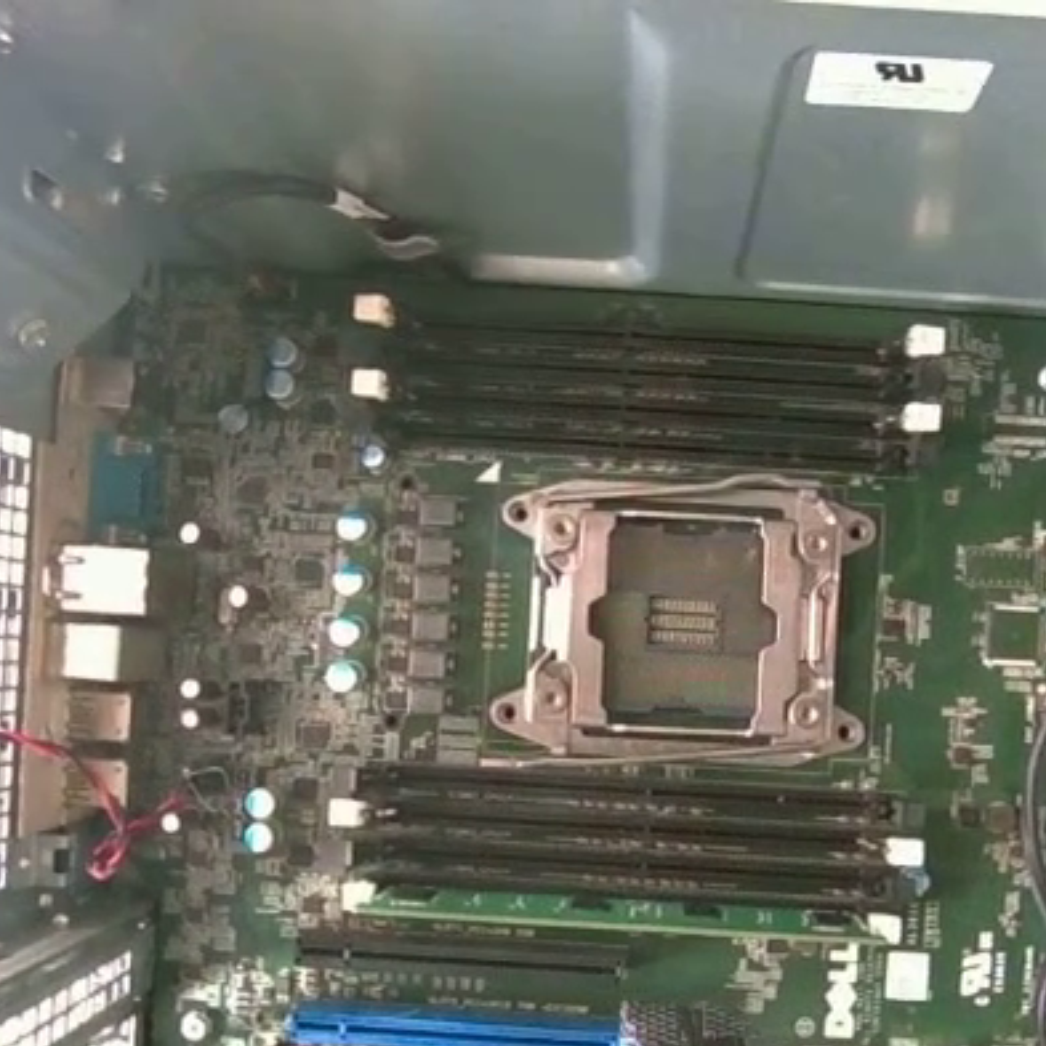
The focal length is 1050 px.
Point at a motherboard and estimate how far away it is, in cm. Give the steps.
Position in the image: (621, 637)
Opposite edges: (125, 754), (1021, 776)
Apparent size = √((1021 − 125)² + (776 − 754)²) = 896 px
Real size ≈ 25.0 cm
Distance from the camera = focal length × real size / apparent size = 1050 × 25.0 / 896 = 29.3 cm
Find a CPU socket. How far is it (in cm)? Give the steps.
Position in the image: (685, 597)
Opposite edges: (533, 609), (833, 625)
Apparent size = √((833 − 533)² + (625 − 609)²) = 300 px
Real size ≈ 8.3 cm
Distance from the camera = focal length × real size / apparent size = 1050 × 8.3 / 300 = 29.1 cm
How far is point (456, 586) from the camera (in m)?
0.295
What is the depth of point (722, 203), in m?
0.243
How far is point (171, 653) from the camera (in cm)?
29.7
